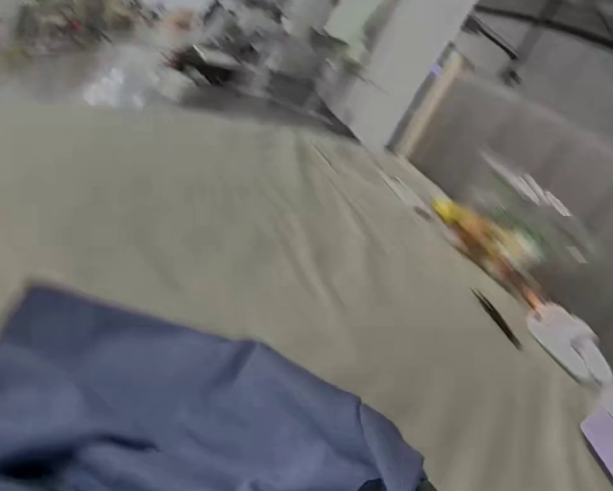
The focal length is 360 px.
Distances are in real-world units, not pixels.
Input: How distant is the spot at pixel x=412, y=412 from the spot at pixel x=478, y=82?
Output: Approximately 87.3 centimeters.
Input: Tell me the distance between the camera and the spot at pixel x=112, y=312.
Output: Approximately 24.1 centimeters.
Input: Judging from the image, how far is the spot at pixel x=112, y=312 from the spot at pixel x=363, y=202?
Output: Approximately 46.6 centimeters.
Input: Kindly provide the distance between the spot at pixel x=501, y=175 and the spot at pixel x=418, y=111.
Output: Approximately 59.1 centimeters.
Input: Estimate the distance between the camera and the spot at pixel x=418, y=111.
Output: Approximately 100.6 centimeters.
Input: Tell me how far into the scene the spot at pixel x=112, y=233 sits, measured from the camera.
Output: Approximately 33.8 centimeters.
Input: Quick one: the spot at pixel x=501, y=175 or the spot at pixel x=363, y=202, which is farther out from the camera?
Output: The spot at pixel x=363, y=202.
